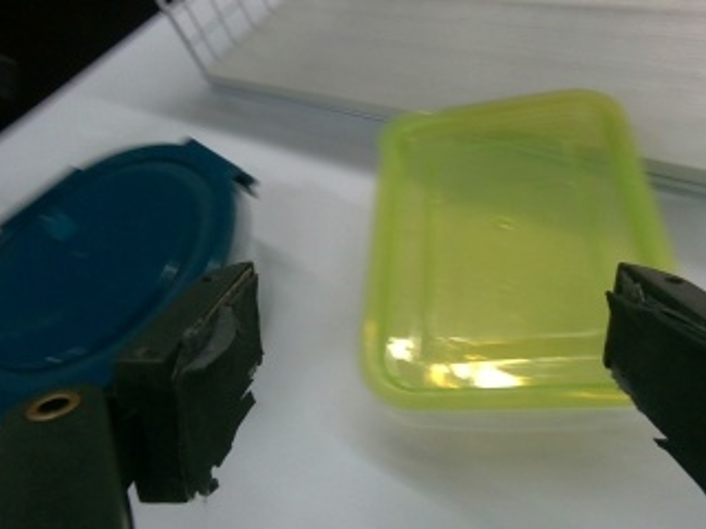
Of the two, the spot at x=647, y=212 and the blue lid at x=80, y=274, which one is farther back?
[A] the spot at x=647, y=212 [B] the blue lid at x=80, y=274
B
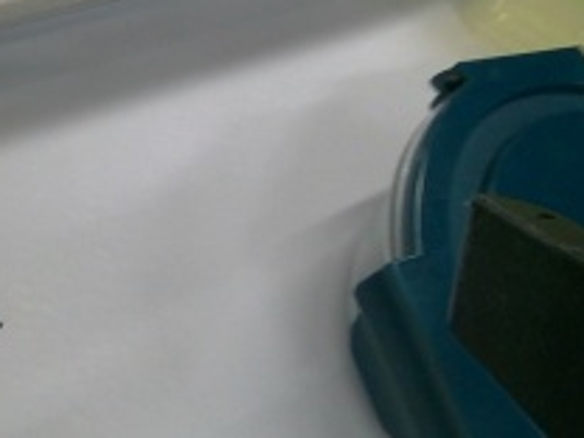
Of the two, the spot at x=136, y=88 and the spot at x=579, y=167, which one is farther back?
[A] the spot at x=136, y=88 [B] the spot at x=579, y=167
A
